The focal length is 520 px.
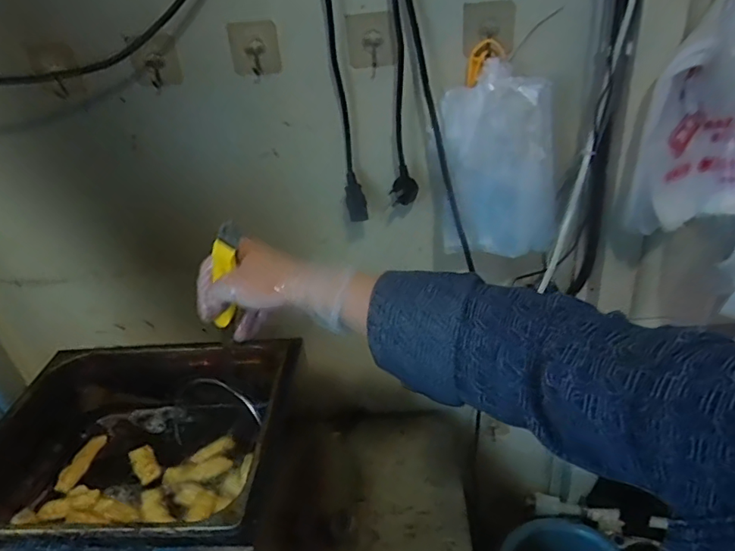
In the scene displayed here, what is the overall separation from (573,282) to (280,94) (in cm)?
47.2

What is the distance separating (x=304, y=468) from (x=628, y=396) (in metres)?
0.517

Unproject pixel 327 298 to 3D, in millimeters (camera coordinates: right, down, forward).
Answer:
(-32, 19, 422)

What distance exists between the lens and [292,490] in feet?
2.143

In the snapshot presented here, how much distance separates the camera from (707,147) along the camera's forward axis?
630 mm

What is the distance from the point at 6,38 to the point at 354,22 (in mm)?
404

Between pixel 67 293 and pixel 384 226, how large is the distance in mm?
506

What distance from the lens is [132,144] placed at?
0.673m

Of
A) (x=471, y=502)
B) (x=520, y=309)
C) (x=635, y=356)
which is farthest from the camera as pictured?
(x=471, y=502)

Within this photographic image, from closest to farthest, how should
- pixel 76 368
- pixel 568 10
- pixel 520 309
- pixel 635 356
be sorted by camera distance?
pixel 635 356, pixel 520 309, pixel 568 10, pixel 76 368

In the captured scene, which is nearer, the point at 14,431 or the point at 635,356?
the point at 635,356

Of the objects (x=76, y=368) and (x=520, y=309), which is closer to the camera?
(x=520, y=309)

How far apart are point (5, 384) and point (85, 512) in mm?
356

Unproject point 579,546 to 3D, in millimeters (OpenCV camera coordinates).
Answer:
(319, 408, 781)

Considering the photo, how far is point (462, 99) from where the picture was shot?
1.963ft

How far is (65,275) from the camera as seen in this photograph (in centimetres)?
79.3

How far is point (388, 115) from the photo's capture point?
2.149ft

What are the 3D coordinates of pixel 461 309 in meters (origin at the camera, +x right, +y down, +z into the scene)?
(0.070, 0.026, 0.386)

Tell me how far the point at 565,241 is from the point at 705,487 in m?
0.477

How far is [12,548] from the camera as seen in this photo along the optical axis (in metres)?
0.466

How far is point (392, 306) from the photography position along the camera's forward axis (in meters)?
0.409

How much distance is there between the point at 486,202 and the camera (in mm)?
634

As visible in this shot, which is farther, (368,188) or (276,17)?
(368,188)
